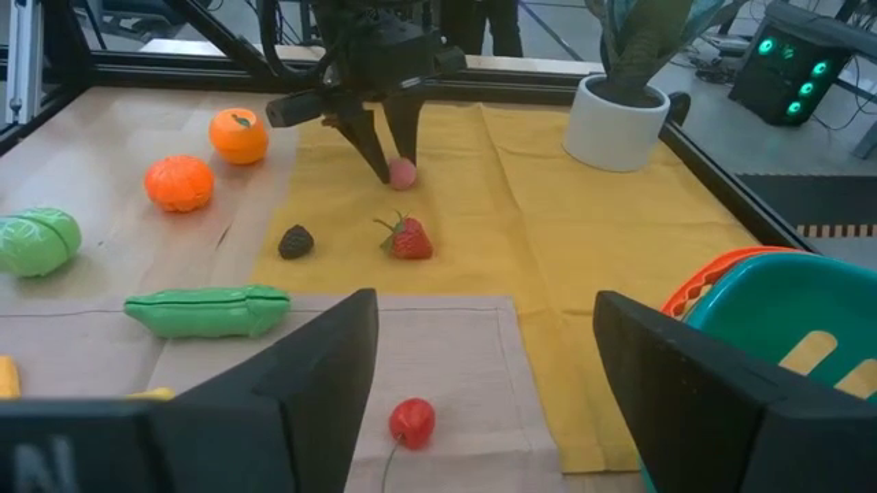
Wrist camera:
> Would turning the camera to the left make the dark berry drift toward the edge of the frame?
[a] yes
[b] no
[b]
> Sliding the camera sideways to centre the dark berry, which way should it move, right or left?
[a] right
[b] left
[b]
